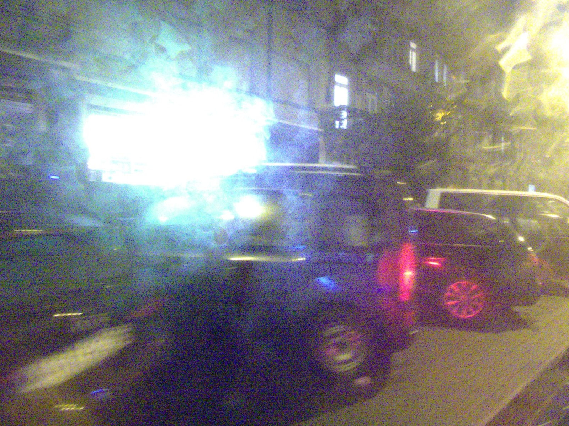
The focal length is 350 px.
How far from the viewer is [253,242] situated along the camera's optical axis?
3.45 metres

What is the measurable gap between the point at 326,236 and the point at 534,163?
3464 centimetres

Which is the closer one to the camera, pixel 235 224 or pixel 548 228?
pixel 235 224

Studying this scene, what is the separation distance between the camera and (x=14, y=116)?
14237 mm

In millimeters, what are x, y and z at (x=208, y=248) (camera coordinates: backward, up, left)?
(-3309, -322, 704)

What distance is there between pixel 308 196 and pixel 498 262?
118 inches

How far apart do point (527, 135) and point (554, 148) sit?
949cm

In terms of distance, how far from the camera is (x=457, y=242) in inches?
189

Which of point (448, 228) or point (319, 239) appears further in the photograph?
point (448, 228)

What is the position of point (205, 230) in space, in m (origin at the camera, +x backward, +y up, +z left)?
(-3.39, -0.16, 0.75)

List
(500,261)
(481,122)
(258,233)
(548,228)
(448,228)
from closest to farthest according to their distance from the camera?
(258,233)
(500,261)
(448,228)
(548,228)
(481,122)

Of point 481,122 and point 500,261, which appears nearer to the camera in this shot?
point 500,261

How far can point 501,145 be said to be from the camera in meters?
28.8

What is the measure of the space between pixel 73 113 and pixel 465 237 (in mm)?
10043

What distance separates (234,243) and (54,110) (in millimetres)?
8668

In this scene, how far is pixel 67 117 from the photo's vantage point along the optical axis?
957 cm

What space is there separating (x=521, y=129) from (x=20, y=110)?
35.4 metres

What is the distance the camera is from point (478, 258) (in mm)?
4689

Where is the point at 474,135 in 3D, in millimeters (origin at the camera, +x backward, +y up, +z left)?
(-25408, 5466, -13945)

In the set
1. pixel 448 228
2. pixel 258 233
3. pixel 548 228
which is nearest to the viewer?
pixel 258 233

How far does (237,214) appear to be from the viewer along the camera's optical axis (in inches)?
127

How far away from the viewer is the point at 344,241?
3.38 m

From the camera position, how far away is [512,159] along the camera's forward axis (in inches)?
1199
